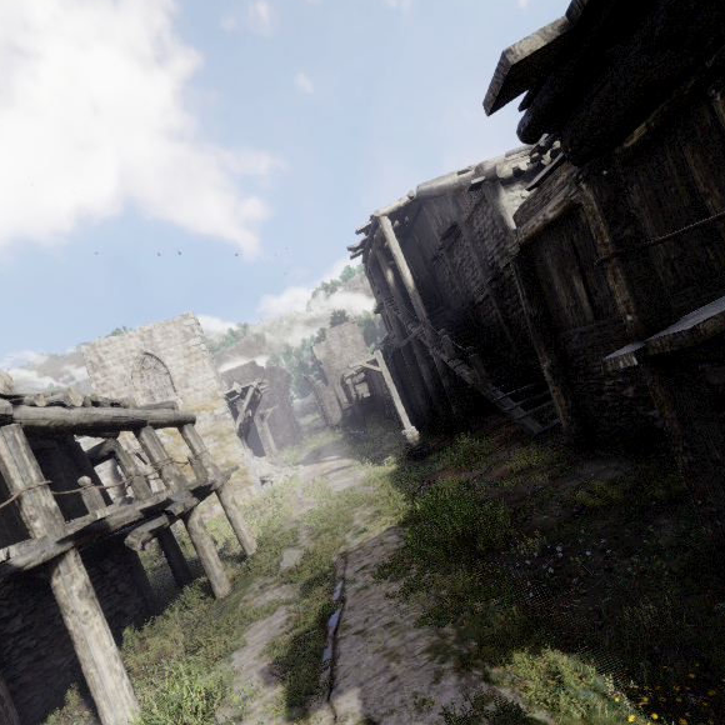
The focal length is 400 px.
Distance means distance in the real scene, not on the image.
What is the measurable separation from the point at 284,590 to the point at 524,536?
4.67 meters

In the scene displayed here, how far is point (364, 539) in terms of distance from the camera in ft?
29.0

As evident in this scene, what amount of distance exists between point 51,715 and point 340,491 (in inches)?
375

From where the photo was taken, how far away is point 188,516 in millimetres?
9765

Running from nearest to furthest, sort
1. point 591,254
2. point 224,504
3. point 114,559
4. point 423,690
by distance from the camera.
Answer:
point 423,690
point 591,254
point 114,559
point 224,504

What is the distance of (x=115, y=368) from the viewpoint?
2141cm

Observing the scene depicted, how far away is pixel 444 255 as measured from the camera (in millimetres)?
18042

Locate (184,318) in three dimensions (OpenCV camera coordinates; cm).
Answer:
(-1018, -253, 2259)

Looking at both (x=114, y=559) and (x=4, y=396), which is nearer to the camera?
(x=4, y=396)

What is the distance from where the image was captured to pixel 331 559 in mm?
8455

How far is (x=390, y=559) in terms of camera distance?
708 centimetres

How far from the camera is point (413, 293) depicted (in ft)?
57.5

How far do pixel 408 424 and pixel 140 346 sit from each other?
15.5 meters

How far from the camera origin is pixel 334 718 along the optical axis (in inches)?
149

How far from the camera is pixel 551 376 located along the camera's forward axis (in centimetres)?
914

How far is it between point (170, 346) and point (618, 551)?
22358 mm

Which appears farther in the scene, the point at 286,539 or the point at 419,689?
the point at 286,539

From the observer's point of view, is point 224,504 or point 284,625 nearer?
point 284,625

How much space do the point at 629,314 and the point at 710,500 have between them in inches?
73.3

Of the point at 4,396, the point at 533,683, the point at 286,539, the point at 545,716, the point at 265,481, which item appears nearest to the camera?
the point at 545,716

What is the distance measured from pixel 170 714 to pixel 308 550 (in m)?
5.00

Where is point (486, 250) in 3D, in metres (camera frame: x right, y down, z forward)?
(4.50, -4.07, 14.70)

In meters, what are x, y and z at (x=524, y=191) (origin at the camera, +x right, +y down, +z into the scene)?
(5.24, -5.54, 13.18)
